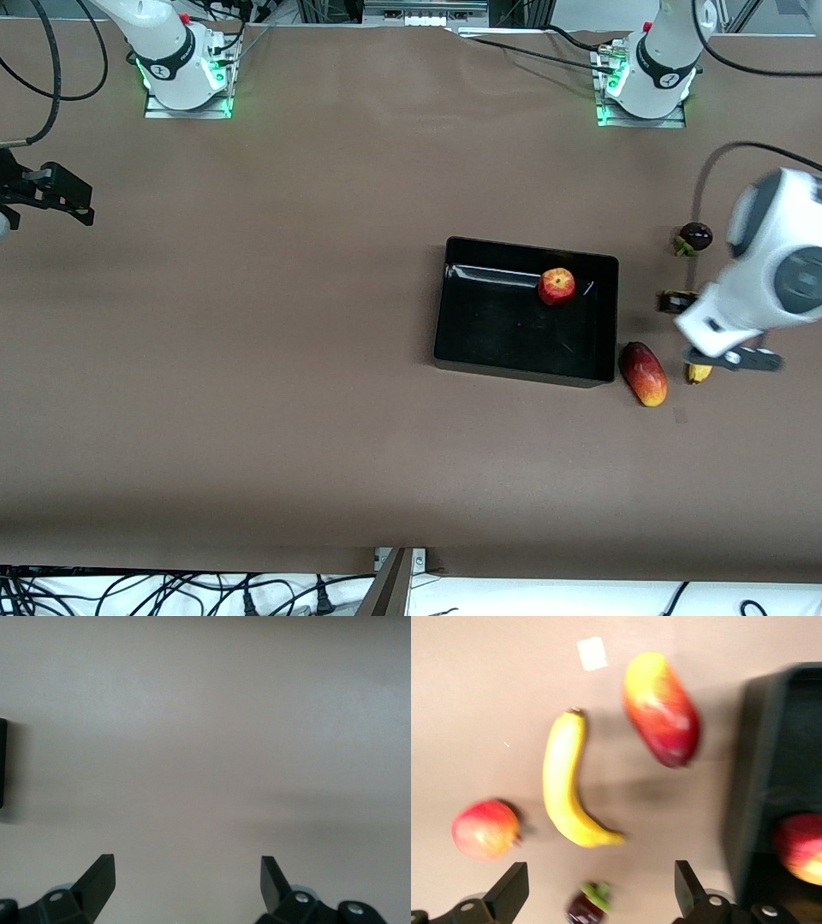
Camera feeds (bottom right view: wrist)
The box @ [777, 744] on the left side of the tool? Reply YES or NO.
NO.
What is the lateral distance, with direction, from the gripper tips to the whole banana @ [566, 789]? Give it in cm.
Probably 5 centimetres to the left.
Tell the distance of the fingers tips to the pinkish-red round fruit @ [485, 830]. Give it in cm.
Close to 21 centimetres.
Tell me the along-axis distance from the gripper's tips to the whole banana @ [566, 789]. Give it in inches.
Approximately 6 inches.
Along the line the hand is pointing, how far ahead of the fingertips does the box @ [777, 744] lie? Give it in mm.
Roughly 125 millimetres.
